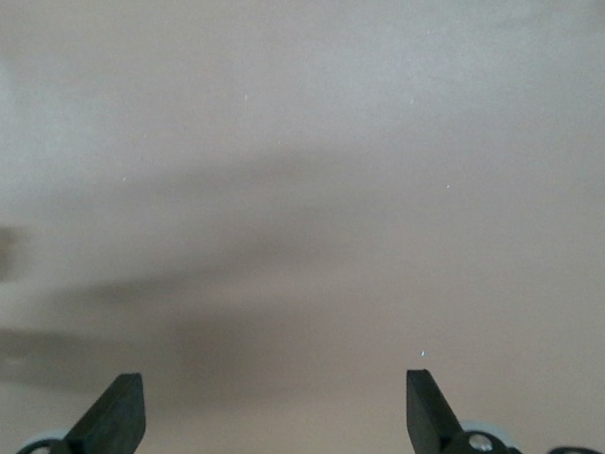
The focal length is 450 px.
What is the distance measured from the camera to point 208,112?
1.759 feet

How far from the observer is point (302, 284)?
585mm

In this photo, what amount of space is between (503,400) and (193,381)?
0.429 meters

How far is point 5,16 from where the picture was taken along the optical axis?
0.525 meters

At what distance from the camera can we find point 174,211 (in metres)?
0.573

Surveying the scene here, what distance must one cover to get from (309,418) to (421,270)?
0.269m

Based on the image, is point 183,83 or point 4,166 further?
point 4,166

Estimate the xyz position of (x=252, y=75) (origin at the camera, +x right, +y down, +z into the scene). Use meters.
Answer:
(-0.058, -0.179, 0.520)

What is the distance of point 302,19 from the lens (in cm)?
49.9

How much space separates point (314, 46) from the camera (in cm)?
50.6

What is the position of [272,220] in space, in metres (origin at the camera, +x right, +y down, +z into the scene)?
(-0.038, -0.008, 0.565)

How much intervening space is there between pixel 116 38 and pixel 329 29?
0.251m

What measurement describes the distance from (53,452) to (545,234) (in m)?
0.565

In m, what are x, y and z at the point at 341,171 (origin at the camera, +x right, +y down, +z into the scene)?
(0.048, -0.068, 0.542)

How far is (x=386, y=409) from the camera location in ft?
2.048

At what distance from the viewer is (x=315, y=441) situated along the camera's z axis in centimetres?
64.7

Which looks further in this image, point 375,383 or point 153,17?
point 375,383

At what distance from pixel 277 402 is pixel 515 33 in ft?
1.832

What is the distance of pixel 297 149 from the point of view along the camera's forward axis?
1.768 feet

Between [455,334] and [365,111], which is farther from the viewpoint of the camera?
[455,334]

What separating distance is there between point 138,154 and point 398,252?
0.348 metres
